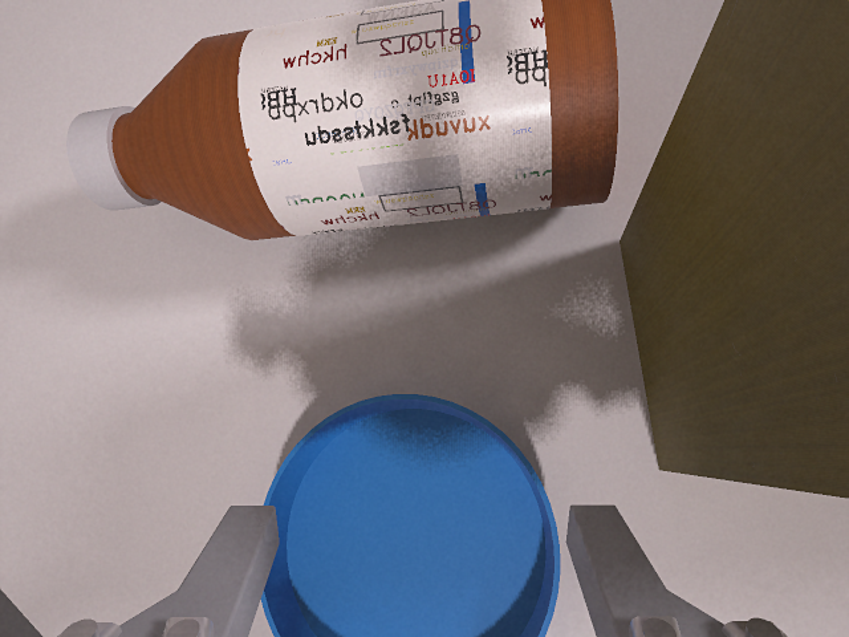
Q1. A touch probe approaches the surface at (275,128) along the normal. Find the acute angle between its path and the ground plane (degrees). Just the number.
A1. 62

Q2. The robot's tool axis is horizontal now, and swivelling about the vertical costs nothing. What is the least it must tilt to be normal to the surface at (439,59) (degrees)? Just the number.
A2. 83

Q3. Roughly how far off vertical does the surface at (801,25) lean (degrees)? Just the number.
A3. 0

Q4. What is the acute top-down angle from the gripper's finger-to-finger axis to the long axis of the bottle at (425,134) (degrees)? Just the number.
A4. 2

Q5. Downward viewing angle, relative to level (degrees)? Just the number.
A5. 73

